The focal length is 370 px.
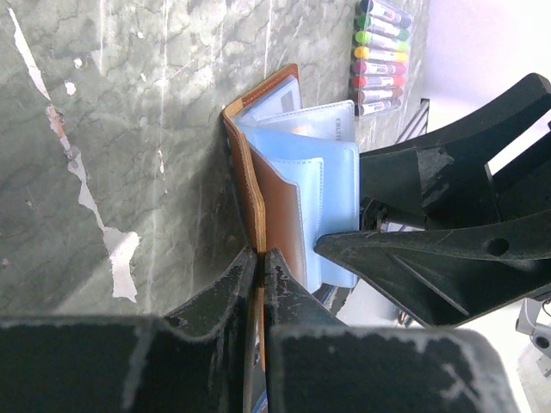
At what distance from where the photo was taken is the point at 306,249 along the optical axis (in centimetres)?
18.2

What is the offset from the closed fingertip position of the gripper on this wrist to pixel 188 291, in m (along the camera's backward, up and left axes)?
(-0.047, -0.026, 0.041)

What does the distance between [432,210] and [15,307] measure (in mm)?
220

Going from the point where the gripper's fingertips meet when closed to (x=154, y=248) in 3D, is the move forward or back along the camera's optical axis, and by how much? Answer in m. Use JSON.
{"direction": "forward", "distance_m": 0.020}

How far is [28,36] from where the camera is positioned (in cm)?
11.0

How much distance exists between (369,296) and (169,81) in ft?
1.61

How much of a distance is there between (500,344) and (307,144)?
1066 mm

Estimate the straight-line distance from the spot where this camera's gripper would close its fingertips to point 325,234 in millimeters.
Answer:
46

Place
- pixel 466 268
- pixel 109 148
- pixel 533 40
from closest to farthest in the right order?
pixel 109 148 < pixel 466 268 < pixel 533 40

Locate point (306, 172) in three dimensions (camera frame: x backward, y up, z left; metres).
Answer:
(-0.164, 0.015, -0.013)

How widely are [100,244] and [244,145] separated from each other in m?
0.07

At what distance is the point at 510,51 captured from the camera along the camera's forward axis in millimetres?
581

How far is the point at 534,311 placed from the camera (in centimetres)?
77.5

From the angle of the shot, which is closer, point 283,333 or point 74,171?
point 283,333

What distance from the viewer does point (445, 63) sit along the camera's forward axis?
63.8 centimetres

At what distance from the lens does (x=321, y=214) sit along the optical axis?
0.587 ft

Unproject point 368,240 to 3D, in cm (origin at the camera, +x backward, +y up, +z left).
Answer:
(-17.4, -1.6, -4.4)

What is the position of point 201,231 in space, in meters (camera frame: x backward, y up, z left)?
(-0.195, -0.013, 0.039)

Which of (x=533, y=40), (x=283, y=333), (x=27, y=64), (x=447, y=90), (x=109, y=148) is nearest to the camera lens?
(x=283, y=333)

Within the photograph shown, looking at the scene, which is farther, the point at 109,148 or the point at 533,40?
the point at 533,40

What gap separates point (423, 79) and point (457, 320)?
0.54 m

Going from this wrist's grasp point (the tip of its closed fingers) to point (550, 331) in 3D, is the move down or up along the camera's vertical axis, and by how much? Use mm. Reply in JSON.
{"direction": "down", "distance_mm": 245}

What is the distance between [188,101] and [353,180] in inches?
3.28

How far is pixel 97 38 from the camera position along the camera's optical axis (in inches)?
5.03

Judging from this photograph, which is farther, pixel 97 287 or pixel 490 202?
pixel 490 202

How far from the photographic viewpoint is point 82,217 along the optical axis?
13.6 centimetres

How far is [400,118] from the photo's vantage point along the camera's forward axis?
0.53m
